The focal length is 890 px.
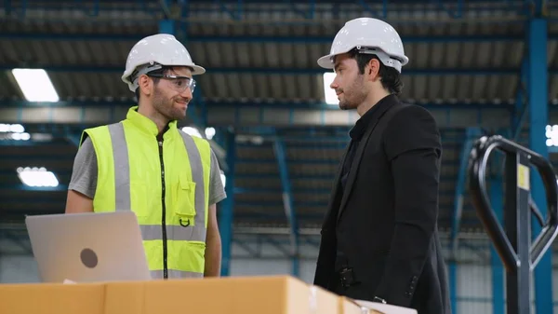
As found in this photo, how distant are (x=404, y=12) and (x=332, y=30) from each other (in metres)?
1.58

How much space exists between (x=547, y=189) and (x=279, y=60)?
16.6 meters

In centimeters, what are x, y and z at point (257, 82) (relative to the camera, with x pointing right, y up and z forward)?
(-52, 178, 2119)

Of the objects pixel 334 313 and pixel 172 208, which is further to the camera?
pixel 172 208

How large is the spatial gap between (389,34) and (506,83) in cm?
1680

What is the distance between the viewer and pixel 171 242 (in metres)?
4.63

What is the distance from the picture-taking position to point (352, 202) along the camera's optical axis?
4.12 m

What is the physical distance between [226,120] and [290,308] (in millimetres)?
19832

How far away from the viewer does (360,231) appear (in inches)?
159

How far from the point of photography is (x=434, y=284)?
3900 mm

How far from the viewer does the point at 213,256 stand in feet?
16.5

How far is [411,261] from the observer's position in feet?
12.3

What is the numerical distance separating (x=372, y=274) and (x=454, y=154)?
2094 cm

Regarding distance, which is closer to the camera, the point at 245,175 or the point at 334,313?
the point at 334,313

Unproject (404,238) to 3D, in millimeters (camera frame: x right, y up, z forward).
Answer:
(532, -344, 3770)

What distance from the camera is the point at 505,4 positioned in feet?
58.3

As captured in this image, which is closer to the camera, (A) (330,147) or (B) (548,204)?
(B) (548,204)

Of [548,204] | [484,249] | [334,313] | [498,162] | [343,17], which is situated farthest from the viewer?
[484,249]

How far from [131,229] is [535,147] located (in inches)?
550

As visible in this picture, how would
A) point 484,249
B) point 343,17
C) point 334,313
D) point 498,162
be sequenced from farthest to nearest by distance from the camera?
point 484,249 → point 498,162 → point 343,17 → point 334,313

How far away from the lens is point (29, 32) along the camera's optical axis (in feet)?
65.4

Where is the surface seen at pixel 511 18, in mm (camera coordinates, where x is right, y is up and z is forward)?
(4582, 2736, 17500)

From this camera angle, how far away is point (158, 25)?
18.6m
